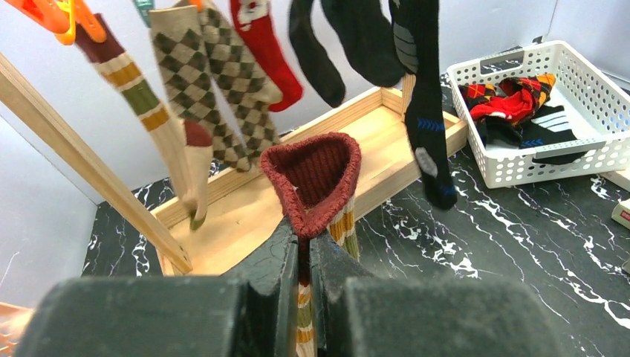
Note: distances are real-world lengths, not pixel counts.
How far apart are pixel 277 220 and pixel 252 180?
127 millimetres

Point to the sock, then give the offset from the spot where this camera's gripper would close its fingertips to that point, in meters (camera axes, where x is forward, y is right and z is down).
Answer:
(315, 167), offset (0.000, 0.005, -0.024)

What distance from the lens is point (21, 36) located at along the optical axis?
519 millimetres

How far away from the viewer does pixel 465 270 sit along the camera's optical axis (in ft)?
1.45

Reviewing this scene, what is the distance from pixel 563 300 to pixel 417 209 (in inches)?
8.64

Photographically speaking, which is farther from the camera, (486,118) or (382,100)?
(382,100)

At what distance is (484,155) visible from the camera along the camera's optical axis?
1.549 feet

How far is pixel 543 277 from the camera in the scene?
412 millimetres

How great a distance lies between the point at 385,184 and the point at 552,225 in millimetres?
244

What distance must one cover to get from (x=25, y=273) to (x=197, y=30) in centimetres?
46.7

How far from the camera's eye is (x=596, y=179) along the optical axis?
1.618 ft

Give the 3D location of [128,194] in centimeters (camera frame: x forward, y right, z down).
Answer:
(41.4, -23.5, 1.7)

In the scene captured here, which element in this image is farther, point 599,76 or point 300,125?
point 300,125

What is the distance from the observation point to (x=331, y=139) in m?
0.14

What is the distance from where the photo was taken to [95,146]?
66.4cm

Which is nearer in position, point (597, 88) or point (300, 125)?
point (597, 88)

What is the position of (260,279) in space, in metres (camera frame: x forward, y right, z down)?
(0.075, -0.011, 0.023)

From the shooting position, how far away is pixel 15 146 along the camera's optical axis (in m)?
0.58
